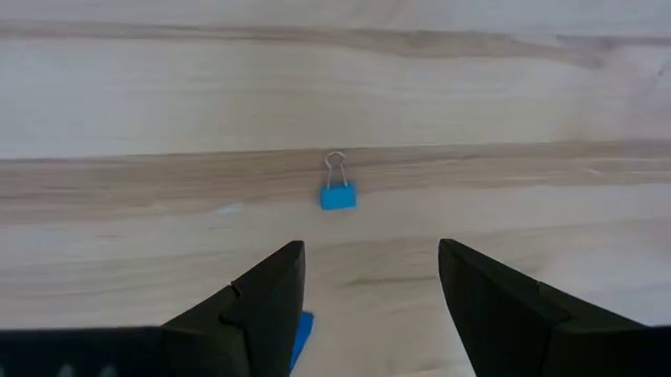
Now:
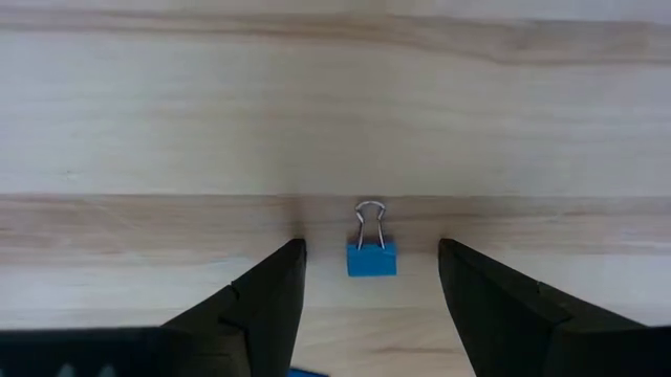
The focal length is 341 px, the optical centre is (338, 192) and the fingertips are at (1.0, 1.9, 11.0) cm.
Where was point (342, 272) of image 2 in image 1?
[317, 208]
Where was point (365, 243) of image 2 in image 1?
[333, 184]
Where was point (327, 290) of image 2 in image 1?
[307, 223]
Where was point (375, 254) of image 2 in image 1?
[341, 191]
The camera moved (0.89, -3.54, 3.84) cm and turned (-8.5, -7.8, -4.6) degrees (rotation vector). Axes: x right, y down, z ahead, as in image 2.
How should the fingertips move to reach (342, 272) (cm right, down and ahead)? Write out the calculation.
In image 1: (317, 208)
Lens distortion: small
With the camera's turn undone = (317, 208) rotated by (8.5, 7.8, 4.6) degrees = (364, 157)
Parallax in y = 157 - 272 = -115 px
Pixels from centre = 157 - 192 = -35 px
Depth = (focal length · move down - pixels from centre · move ahead) / parallax = (341 · (-3.54) - (-35) · 3.84) / (-115) = (-1207.14 - (-134.4)) / (-115) = -1072.74 / (-115) = 9.3 cm
Right of the camera = (x - centre x) · depth / focal length = (342 - 338) · 9.3 / 341 = 0.1 cm
Down from the camera = (y - centre y) · depth / focal length = (272 - 192) · 9.3 / 341 = 2.2 cm
Offset = (right, down, depth) - fingertips = (0.1, 2.2, 9.3) - (1.0, 1.9, 11.0) = (-0.9, 0.3, -1.7) cm
If I closed now, would that point be between the fingertips? yes
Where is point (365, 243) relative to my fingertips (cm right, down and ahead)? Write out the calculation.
In image 1: (333, 184)
Lens distortion: small
With the camera's turn undone = (333, 184) rotated by (8.5, 7.8, 4.6) degrees = (383, 134)
Parallax in y = 134 - 243 = -109 px
Pixels from centre = 134 - 192 = -58 px
Depth = (focal length · move down - pixels from centre · move ahead) / parallax = (341 · (-3.54) - (-58) · 3.84) / (-109) = (-1207.14 - (-222.72)) / (-109) = -984.42 / (-109) = 9.0 cm
Right of the camera = (x - centre x) · depth / focal length = (365 - 338) · 9.0 / 341 = 0.7 cm
Down from the camera = (y - centre y) · depth / focal length = (243 - 192) · 9.0 / 341 = 1.3 cm
Offset = (right, down, depth) - fingertips = (0.7, 1.3, 9.0) - (1.0, 1.9, 11.0) = (-0.3, -0.6, -2.0) cm
If I closed now, would that point be between the fingertips? maybe
